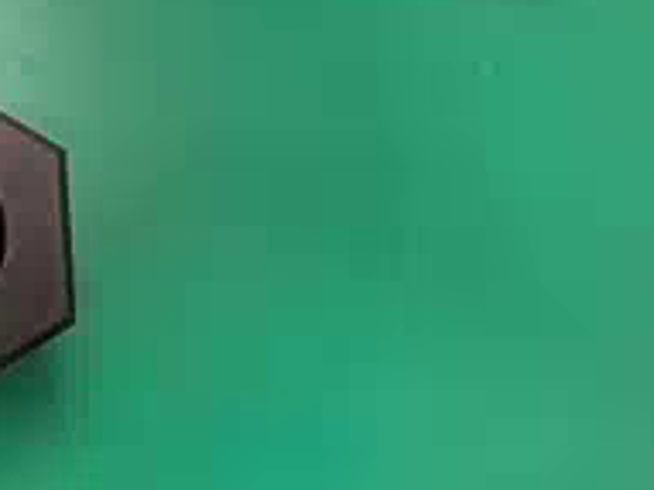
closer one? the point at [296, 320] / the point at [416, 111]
The point at [296, 320]
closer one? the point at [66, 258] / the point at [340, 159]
The point at [66, 258]
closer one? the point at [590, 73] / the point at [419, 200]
The point at [419, 200]
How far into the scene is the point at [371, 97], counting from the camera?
Approx. 13.3in
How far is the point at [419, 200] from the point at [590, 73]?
Approx. 5.4in
